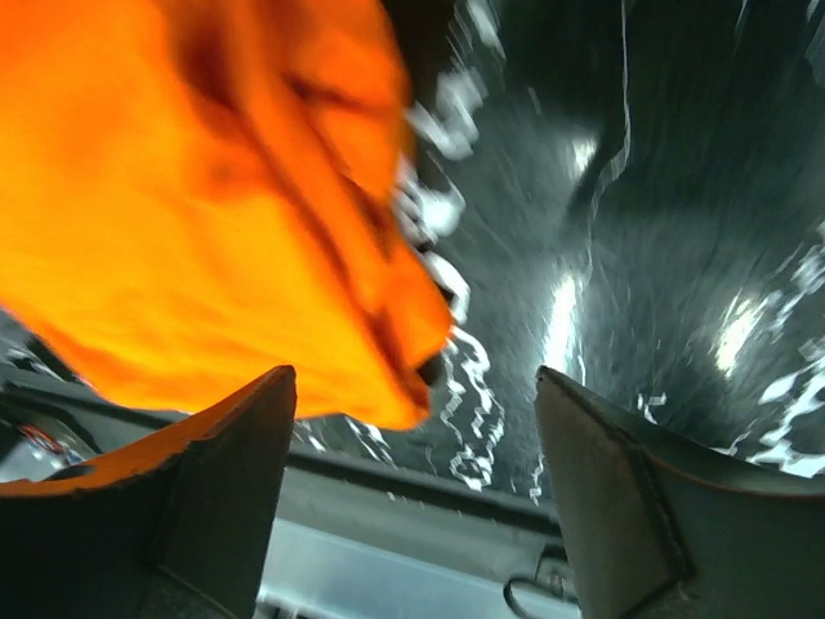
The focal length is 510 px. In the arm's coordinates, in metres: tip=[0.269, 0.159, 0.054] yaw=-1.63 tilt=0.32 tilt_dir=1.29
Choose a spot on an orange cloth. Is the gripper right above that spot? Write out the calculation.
Orange cloth: pixel (201, 148)
Where the gripper would land: (457, 269)
Gap right in the image ≈ -0.061 m
Gap up in the image ≈ 0.056 m
Image right, in the arm's axes = (cos(yaw), sin(yaw)) = (cos(-1.63), sin(-1.63)) = (-0.059, -0.998)
Image up, in the arm's axes = (-sin(yaw), cos(yaw)) = (0.998, -0.059)
Move = gap right × image right + gap up × image up = -0.061 × (-0.059, -0.998) + 0.056 × (0.998, -0.059) = (0.059, 0.058) m
Goal = tip + move = (0.269, 0.159) + (0.059, 0.058) = (0.328, 0.217) m
Distance to move = √(0.059² + 0.058²) = 0.083 m
Lined up (within 0.02 m)? 0.083 ≥ 0.02, so no
